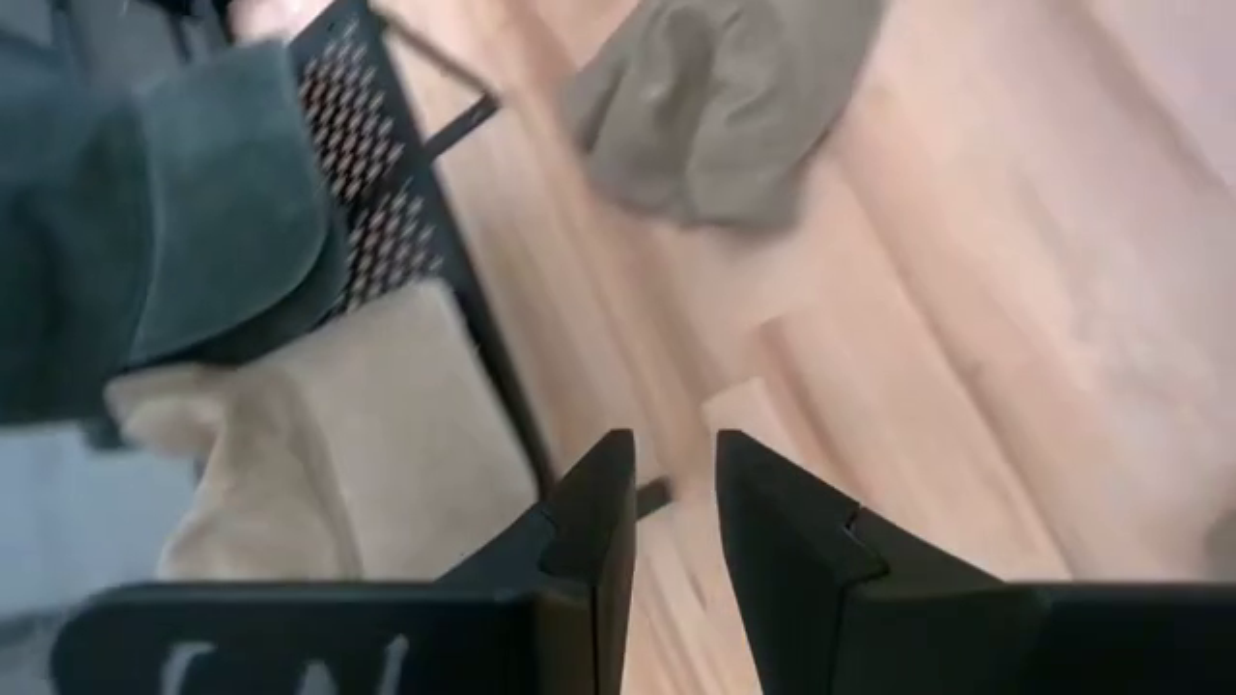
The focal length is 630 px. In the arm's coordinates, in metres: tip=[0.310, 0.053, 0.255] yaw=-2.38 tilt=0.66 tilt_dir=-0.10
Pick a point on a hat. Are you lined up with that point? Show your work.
Hat: pixel (168, 230)
Where the gripper would land if lowered vertically: (859, 443)
Gap right in the picture: about -0.263 m
Gap up in the picture: about 0.098 m
Picture right, in the arm's axes = (cos(yaw), sin(yaw)) = (cos(-2.38), sin(-2.38)) = (-0.724, -0.690)
Picture up, in the arm's axes = (-sin(yaw), cos(yaw)) = (0.690, -0.724)
Move = gap right * picture right + gap up * picture up = -0.263 * (-0.724, -0.690) + 0.098 * (0.690, -0.724) = (0.258, 0.111) m
Target = tip + move = (0.310, 0.053) + (0.258, 0.111) = (0.568, 0.164) m
Length of the move = sqrt(0.258^2 + 0.111^2) = 0.281 m
Lined up (within 0.02 m)? 0.281 >= 0.02, so no
